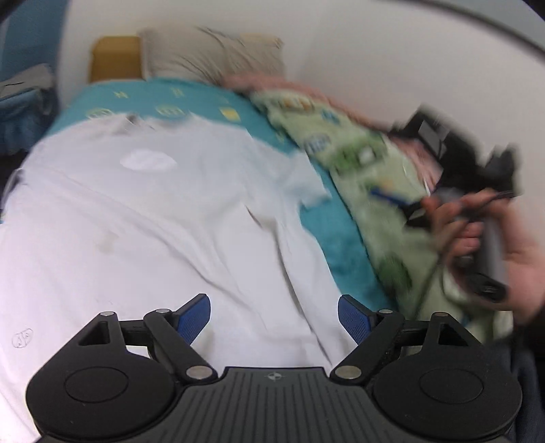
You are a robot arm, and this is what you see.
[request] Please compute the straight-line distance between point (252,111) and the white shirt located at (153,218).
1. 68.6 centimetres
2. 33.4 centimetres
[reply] 1
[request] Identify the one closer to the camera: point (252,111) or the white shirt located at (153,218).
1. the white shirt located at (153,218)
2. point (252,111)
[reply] 1
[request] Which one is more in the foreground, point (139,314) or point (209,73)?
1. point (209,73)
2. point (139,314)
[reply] 2
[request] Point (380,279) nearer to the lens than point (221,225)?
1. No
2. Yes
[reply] 1
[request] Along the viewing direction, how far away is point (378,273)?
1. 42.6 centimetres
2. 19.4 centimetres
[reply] 1
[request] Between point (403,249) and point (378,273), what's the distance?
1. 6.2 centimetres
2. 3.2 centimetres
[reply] 1
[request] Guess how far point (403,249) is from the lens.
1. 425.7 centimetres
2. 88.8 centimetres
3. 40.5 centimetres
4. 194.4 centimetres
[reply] 3
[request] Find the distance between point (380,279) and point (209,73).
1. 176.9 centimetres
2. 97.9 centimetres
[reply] 2
